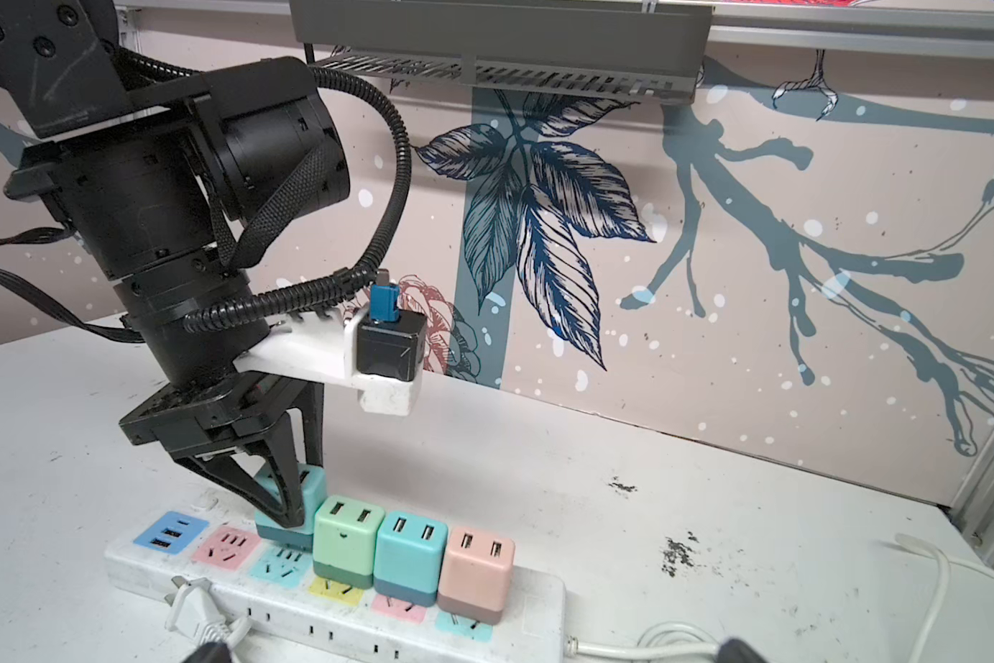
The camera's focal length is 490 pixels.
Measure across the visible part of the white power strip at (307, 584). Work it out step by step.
Real size ≈ 29.3 cm
Opposite edges: (123, 538), (563, 648)
Apparent size = √((563 - 123)² + (648 - 538)²) = 454 px
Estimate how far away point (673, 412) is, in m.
0.645
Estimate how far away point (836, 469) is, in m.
0.597
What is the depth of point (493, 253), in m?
0.663
